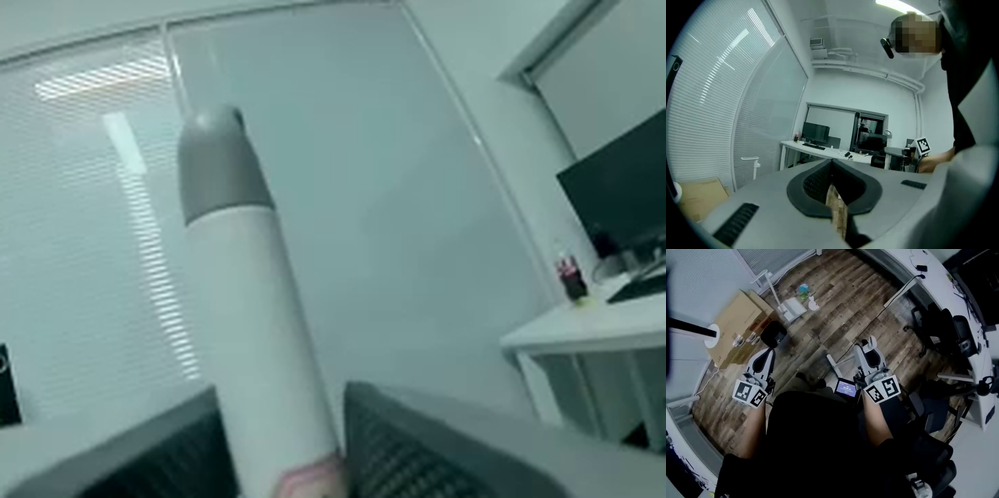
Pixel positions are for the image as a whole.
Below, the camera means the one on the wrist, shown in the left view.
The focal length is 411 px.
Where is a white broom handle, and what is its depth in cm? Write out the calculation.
Location: (257, 368)
Opposite edges: (222, 412), (324, 387)
Apparent size = √((324 − 222)² + (412 − 387)²) = 105 px
True size ≈ 2.3 cm
Depth = focal length × true size ÷ apparent size = 411 × 2.3 ÷ 105 = 9.0 cm
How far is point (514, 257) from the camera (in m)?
1.510
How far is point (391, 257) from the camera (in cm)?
141.9
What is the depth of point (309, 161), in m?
1.495
